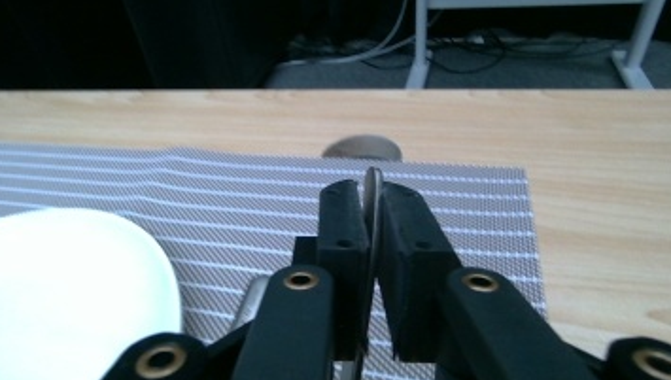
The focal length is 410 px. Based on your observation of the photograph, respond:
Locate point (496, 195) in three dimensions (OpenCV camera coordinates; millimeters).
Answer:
(85, 3, 216)

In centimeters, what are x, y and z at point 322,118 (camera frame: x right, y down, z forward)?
(-0.9, -5.2, 29.6)

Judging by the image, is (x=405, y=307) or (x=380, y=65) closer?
(x=405, y=307)

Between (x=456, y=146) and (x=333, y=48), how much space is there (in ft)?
5.910

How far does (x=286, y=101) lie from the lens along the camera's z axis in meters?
0.322

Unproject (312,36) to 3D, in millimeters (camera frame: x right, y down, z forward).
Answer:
(-110, -744, 1986)

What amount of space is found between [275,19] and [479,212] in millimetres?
1726

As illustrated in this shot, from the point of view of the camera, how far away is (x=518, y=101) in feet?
0.928

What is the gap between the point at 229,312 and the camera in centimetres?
18.1

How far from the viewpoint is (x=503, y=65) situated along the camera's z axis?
5.243 ft

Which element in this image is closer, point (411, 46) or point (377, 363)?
point (377, 363)

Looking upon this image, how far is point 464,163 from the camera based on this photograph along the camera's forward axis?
0.240 metres

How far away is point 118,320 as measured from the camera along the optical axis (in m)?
0.177

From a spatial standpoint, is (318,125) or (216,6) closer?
(318,125)

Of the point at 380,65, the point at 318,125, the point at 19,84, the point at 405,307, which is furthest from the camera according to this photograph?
the point at 380,65

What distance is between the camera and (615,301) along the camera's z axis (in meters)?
0.165

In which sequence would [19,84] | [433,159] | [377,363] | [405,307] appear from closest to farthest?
1. [405,307]
2. [377,363]
3. [433,159]
4. [19,84]

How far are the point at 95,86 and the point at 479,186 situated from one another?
1.514 metres

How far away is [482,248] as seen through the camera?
0.191 meters

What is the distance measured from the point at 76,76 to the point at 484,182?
1.504 metres

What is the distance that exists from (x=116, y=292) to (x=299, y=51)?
6.224 feet

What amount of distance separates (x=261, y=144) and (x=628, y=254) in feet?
0.702

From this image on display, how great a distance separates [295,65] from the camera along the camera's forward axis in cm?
184.2
